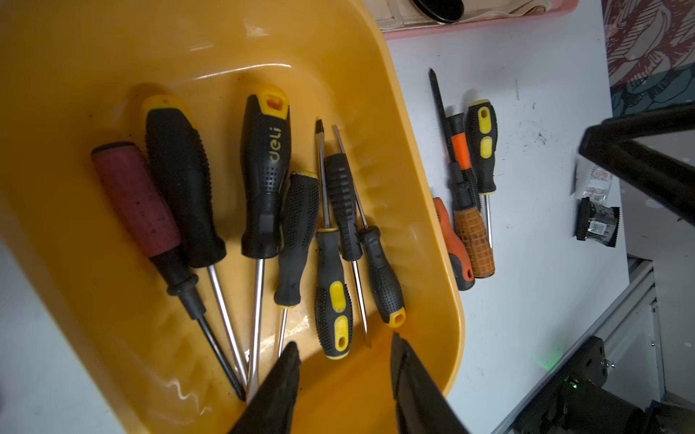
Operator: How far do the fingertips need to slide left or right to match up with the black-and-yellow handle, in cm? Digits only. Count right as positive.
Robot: -0.7
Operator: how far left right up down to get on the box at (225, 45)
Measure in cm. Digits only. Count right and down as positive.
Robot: (-6.7, -10.5)
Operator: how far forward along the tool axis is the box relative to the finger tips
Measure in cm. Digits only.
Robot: 9.7
